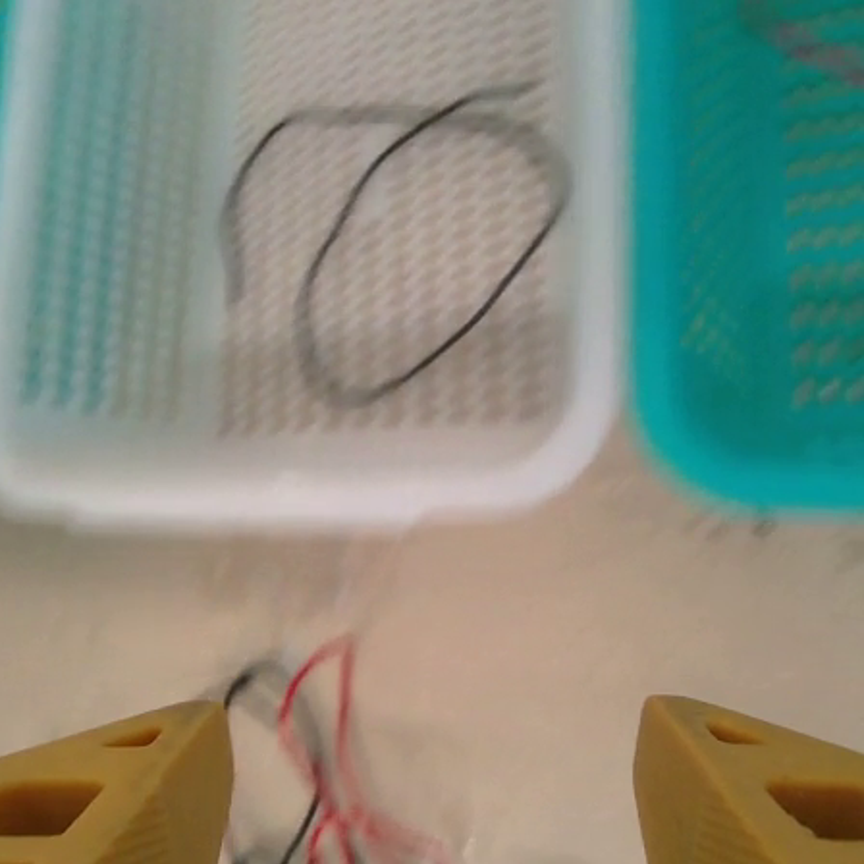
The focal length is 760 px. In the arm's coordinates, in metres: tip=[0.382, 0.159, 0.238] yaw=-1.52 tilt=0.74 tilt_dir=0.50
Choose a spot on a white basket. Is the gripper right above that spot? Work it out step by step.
White basket: at (143, 404)
Going straight down, the gripper lands at: (650, 644)
Error right in the image ≈ -0.229 m
Error up in the image ≈ 0.111 m
Image right, in the arm's axes = (cos(yaw), sin(yaw)) = (cos(-1.52), sin(-1.52)) = (0.051, -0.999)
Image up, in the arm's axes = (-sin(yaw), cos(yaw)) = (0.999, 0.051)
Move = error right · image right + error up · image up = -0.229 · (0.051, -0.999) + 0.111 · (0.999, 0.051) = (0.099, 0.234) m
Target = tip + move = (0.382, 0.159) + (0.099, 0.234) = (0.481, 0.393) m
Length of the move = √(0.099² + 0.234²) = 0.254 m
Lined up (within 0.02 m)? 0.254 ≥ 0.02, so no
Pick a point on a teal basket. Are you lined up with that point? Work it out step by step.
Teal basket: at (841, 338)
Going straight down, the gripper lands at: (650, 644)
Error right in the image ≈ 0.076 m
Error up in the image ≈ 0.113 m
Image right, in the arm's axes = (cos(yaw), sin(yaw)) = (cos(-1.52), sin(-1.52)) = (0.051, -0.999)
Image up, in the arm's axes = (-sin(yaw), cos(yaw)) = (0.999, 0.051)
Move = error right · image right + error up · image up = 0.076 · (0.051, -0.999) + 0.113 · (0.999, 0.051) = (0.117, -0.070) m
Target = tip + move = (0.382, 0.159) + (0.117, -0.070) = (0.499, 0.089) m
Length of the move = √(0.117² + (-0.070)²) = 0.136 m
Lined up (within 0.02 m)? 0.136 ≥ 0.02, so no
